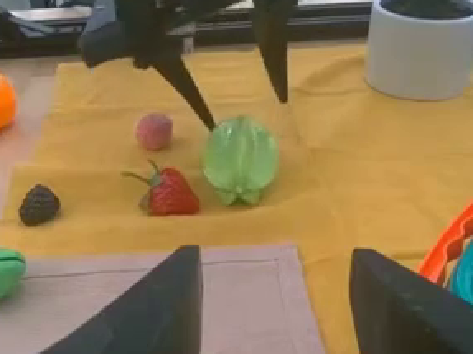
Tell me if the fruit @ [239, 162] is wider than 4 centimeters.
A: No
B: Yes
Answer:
B
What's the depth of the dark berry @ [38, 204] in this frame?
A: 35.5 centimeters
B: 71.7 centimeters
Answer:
A
